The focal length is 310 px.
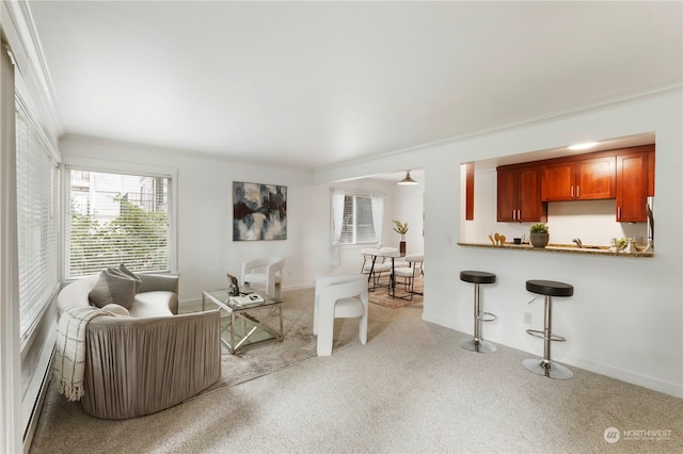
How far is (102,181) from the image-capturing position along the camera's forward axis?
4199mm

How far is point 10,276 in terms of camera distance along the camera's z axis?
1.44m

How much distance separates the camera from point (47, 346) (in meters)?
2.72

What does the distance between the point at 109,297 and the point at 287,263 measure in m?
3.40

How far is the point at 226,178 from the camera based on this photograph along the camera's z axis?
5242 mm

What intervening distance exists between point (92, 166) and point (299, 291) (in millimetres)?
3686

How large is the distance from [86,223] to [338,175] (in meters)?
3.77

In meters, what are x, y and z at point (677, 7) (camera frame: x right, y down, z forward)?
(1.64, -1.07, 1.52)

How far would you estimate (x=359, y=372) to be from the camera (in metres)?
2.76

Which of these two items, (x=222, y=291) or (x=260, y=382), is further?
(x=222, y=291)

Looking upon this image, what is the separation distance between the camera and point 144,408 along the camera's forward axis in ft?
6.86

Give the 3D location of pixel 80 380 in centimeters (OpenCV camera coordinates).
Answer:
(-164, 97, 196)

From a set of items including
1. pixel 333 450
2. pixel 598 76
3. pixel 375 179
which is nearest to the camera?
pixel 333 450

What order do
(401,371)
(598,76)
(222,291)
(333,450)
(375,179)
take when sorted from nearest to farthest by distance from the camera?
(333,450)
(598,76)
(401,371)
(222,291)
(375,179)

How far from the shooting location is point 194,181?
4.91 meters

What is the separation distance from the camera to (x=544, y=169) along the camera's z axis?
4.28 meters

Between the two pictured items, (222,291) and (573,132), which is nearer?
(573,132)

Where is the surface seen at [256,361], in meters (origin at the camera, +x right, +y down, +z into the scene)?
(-0.80, 1.28, 2.95)

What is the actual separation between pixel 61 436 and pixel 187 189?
355 cm

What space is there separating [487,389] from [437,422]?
2.23 feet

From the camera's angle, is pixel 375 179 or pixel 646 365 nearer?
pixel 646 365

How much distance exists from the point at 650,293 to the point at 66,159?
6283 mm

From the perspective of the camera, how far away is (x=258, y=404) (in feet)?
7.41
